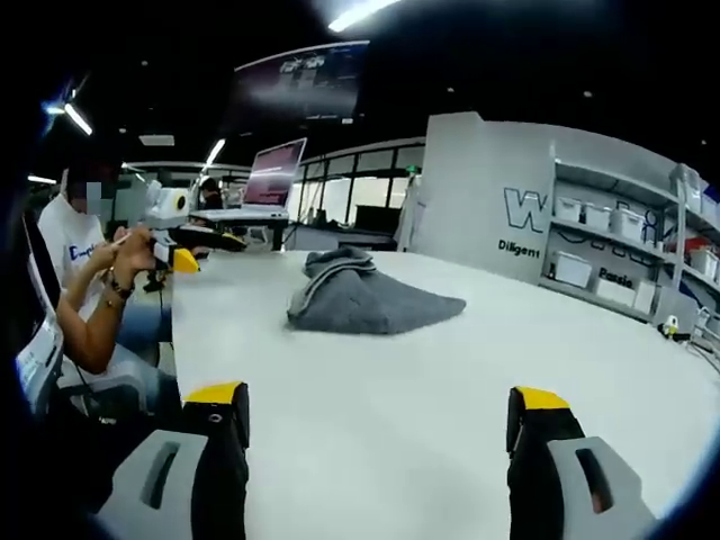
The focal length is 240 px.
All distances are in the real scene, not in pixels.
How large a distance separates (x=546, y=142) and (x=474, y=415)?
3.175 meters

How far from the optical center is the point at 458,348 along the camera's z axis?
0.935 feet

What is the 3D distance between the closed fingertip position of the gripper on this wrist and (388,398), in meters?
0.067

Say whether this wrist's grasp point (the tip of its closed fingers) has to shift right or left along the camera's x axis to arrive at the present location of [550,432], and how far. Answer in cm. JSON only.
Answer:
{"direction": "right", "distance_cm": 5.8}

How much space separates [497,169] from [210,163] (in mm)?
7253

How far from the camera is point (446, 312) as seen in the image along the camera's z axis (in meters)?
0.380

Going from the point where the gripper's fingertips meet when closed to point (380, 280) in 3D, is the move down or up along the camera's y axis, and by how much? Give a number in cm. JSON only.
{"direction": "up", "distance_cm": 5.5}

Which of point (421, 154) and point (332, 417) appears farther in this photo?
point (421, 154)

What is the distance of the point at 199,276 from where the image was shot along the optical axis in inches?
15.67

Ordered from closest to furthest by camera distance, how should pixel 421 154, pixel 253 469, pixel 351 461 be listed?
pixel 253 469, pixel 351 461, pixel 421 154

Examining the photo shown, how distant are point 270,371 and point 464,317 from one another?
33.4 centimetres

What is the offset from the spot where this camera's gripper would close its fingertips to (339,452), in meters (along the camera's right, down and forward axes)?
(-0.032, 0.052, -0.008)

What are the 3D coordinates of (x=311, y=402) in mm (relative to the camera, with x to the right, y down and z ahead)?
(-48, 93, 162)

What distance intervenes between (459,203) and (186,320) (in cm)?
297.5

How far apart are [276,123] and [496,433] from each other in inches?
35.72

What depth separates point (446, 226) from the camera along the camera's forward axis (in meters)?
2.838

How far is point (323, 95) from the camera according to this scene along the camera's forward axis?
562mm

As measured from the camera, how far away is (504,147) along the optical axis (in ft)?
7.407

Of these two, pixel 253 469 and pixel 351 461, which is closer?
pixel 253 469

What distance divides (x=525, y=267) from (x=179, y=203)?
288.7 centimetres

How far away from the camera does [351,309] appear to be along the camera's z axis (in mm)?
302

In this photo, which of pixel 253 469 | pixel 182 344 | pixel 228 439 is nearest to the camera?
pixel 228 439

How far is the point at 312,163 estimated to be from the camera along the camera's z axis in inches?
224.91

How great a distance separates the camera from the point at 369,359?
238 mm

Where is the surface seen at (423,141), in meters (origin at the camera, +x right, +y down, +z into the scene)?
(0.875, -2.428, 3.568)

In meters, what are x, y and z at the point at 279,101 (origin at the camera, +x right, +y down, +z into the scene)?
(-0.316, -0.604, 0.588)
